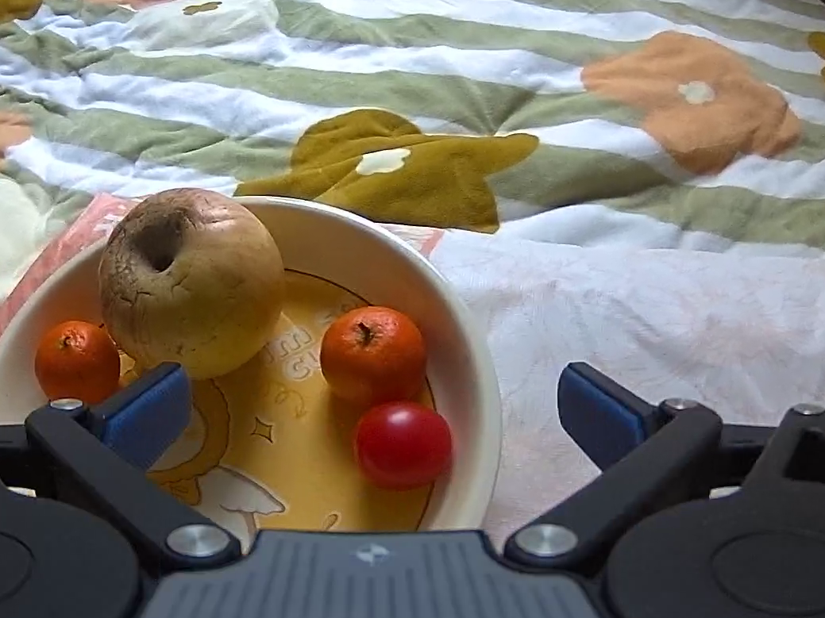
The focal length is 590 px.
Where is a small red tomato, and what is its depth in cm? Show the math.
Position in the image: (403, 444)
Opposite edges: (354, 445), (452, 445)
Size in the image = 452 − 354 = 98 px
Physical size ≈ 3.2 cm
Depth = focal length × physical size / size in the image = 590 × 3.2 / 98 = 19.3 cm
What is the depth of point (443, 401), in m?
0.205
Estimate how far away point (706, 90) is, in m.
0.645
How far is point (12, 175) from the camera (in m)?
0.645
